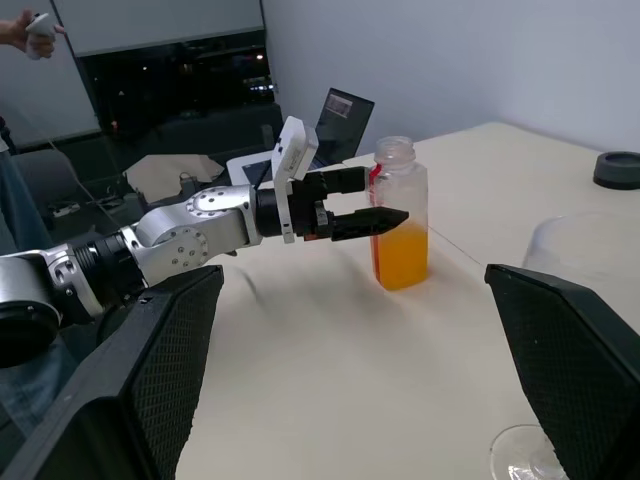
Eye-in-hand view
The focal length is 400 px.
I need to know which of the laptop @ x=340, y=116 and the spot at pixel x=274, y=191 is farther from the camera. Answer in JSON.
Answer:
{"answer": "laptop @ x=340, y=116"}
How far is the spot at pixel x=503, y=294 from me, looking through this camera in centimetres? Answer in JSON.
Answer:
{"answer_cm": 9.5}
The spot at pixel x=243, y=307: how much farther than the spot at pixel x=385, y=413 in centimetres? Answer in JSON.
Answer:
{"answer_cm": 12.8}
